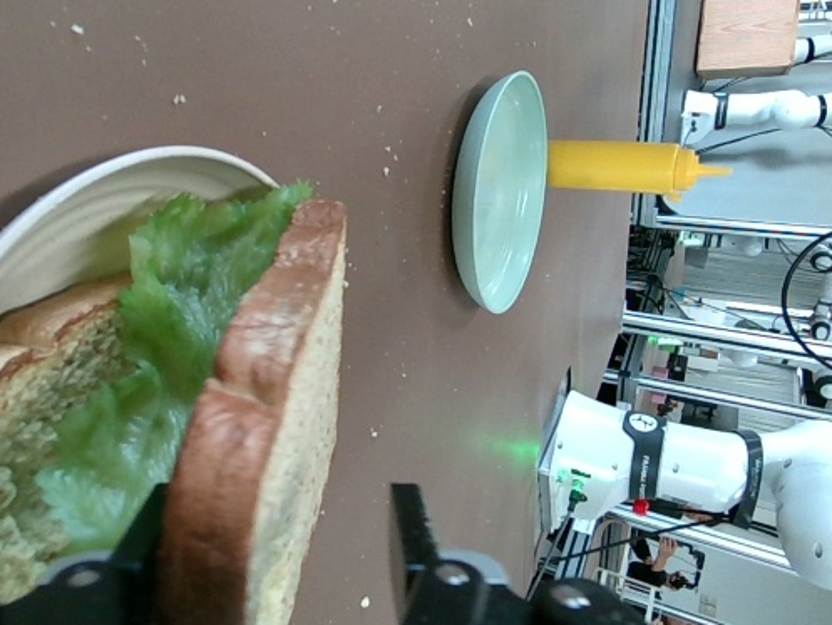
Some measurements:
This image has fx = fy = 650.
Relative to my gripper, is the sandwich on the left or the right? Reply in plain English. To center on the sandwich, the arm must translate left.
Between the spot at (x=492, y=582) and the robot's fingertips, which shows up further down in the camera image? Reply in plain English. In the camera image, the spot at (x=492, y=582) appears further down.
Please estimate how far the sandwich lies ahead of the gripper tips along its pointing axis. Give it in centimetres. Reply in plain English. In the pointing direction, the distance still to close between the jaws and the sandwich is 3.9 cm.
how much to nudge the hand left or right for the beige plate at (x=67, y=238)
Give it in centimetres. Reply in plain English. The side-to-side move that centers the gripper on the beige plate is 6.9 cm left.
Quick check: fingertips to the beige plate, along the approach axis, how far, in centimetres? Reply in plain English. Projected onto the approach axis, the distance from the fingertips to the beige plate comes to 3.9 cm.
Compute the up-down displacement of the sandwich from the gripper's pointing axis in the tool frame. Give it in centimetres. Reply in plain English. In the gripper frame, the vertical correction needed to align with the sandwich is 2.8 cm up.
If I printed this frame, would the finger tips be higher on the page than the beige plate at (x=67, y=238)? No.
